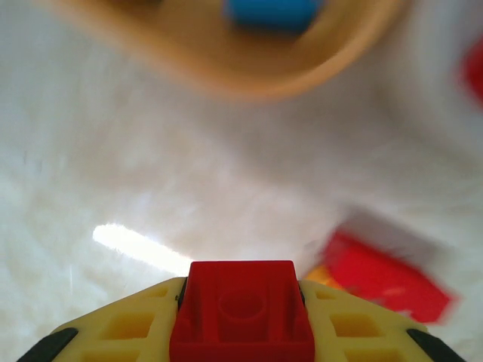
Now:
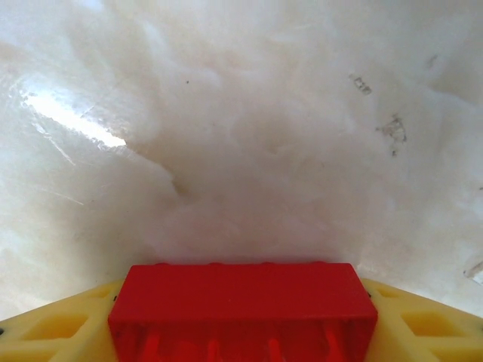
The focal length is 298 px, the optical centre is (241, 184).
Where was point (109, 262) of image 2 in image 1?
out of view
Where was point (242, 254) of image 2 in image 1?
out of view
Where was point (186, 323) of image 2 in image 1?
out of view
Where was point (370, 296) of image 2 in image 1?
on the gripper
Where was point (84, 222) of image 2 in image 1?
out of view
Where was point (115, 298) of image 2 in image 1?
on the gripper
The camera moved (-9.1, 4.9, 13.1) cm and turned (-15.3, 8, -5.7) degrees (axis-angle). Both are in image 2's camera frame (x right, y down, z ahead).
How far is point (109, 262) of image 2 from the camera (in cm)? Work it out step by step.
Match in image 1: out of view, so can't triangulate
Depth by eye ≈ 8.9 cm
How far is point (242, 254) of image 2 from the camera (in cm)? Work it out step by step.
Match in image 1: out of view, so can't triangulate
Depth by eye ≈ 9.1 cm
